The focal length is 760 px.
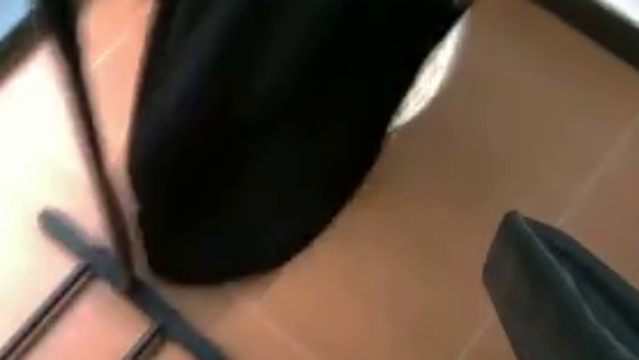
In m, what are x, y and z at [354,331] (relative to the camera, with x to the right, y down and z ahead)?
(0.056, 0.257, 1.307)

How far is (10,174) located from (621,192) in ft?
3.610

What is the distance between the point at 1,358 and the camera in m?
1.198

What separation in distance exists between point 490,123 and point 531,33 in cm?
21.7

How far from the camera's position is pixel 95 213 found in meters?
1.335

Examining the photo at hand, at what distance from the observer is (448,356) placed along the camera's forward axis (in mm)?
1309

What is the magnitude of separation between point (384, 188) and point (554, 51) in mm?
439

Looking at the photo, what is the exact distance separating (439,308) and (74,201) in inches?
26.38

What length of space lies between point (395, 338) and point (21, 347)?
2.098 ft

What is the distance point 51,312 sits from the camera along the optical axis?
1248 millimetres

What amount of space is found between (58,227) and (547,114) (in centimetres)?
91.7

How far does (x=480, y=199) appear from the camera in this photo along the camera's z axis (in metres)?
1.438

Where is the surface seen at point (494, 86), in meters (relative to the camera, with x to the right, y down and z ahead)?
(0.314, -0.169, 1.539)

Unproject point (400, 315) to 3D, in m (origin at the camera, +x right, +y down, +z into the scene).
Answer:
(0.133, 0.231, 1.329)

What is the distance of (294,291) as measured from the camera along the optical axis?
4.322 ft

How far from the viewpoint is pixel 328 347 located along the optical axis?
1290 mm

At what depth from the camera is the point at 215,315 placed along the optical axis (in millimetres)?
1280

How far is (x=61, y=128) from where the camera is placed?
4.579 ft
